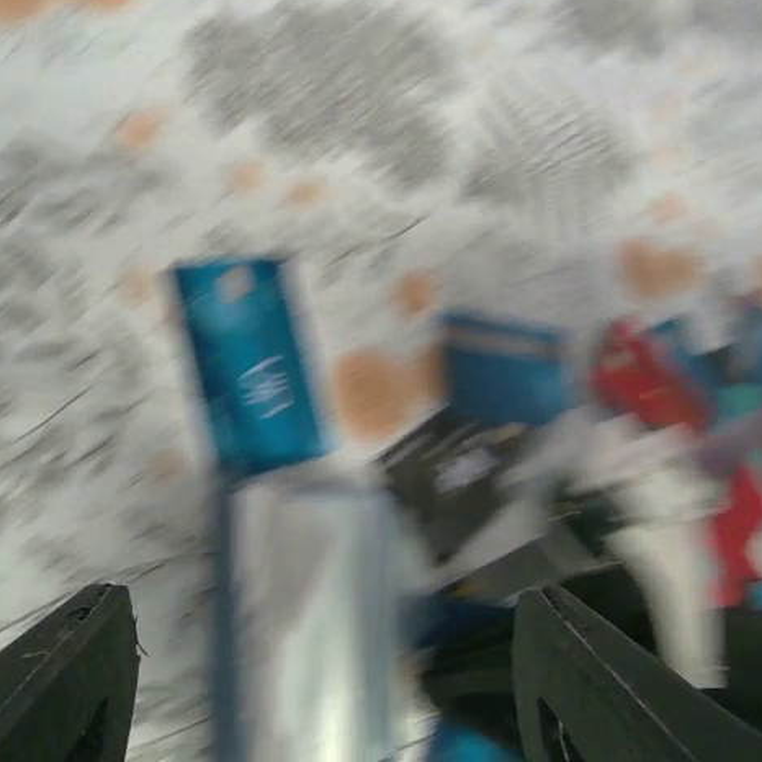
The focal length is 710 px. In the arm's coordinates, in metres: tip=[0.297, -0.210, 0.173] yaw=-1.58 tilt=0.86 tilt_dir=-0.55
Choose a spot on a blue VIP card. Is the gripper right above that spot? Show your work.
Blue VIP card: at (507, 368)
Spot straight below the gripper: (77, 592)
Offset right in the picture ≈ 0.194 m
Offset up in the picture ≈ 0.100 m
Picture right, in the arm's axes = (cos(yaw), sin(yaw)) = (cos(-1.58), sin(-1.58)) = (-0.009, -1.000)
Picture up, in the arm's axes = (-sin(yaw), cos(yaw)) = (1.000, -0.009)
Move = offset right × picture right + offset up × picture up = 0.194 × (-0.009, -1.000) + 0.100 × (1.000, -0.009) = (0.098, -0.195) m
Goal = tip + move = (0.297, -0.210) + (0.098, -0.195) = (0.395, -0.405) m
Length of the move = √(0.098² + (-0.195)²) = 0.218 m
Lined up (within 0.02 m)? 0.218 ≥ 0.02, so no
